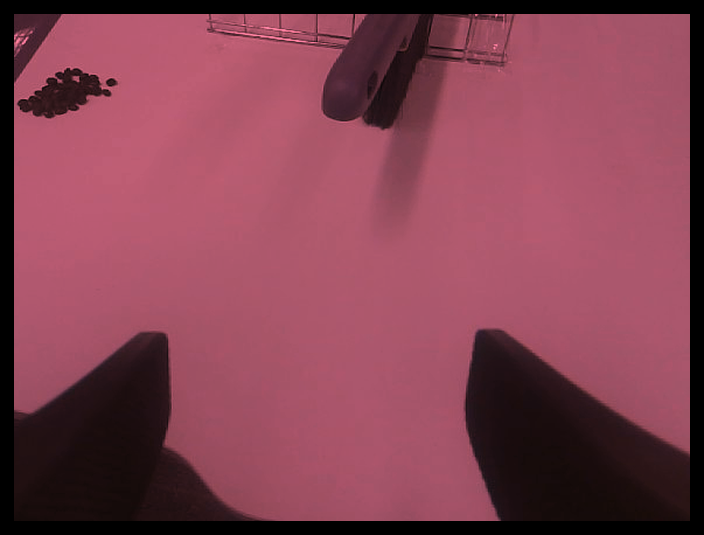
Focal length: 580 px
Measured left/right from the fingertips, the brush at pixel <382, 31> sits 4.5 centimeters right.
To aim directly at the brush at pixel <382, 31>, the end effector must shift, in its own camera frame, up.
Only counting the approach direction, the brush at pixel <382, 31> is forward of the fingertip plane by 27.5 centimeters.
